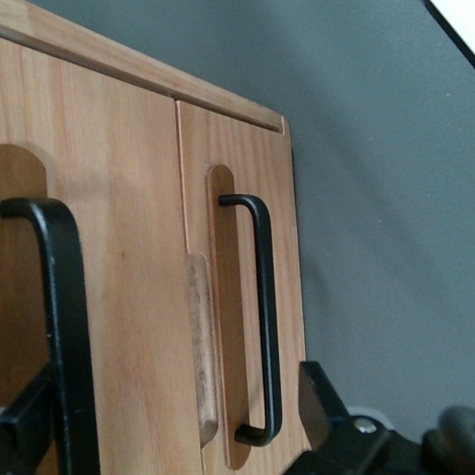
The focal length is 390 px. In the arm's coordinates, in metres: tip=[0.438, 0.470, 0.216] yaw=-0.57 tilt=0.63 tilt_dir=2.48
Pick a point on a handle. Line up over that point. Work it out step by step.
Handle: pixel (248, 435)
Going straight down, the gripper lands at: (349, 277)
Offset right in the picture ≈ -0.027 m
Offset up in the picture ≈ -0.087 m
Picture right, in the arm's axes = (cos(yaw), sin(yaw)) = (cos(-0.57), sin(-0.57)) = (0.842, -0.540)
Picture up, in the arm's axes = (-sin(yaw), cos(yaw)) = (0.540, 0.842)
Move = offset right * picture right + offset up * picture up = -0.027 * (0.842, -0.540) + (-0.087) * (0.540, 0.842) = (-0.070, -0.059) m
New position = tip + move = (0.438, 0.470) + (-0.070, -0.059) = (0.368, 0.411) m
Distance to move = sqrt((-0.070)^2 + (-0.059)^2) = 0.092 m
Lined up before moving (within 0.02 m)? 0.092 >= 0.02, so no
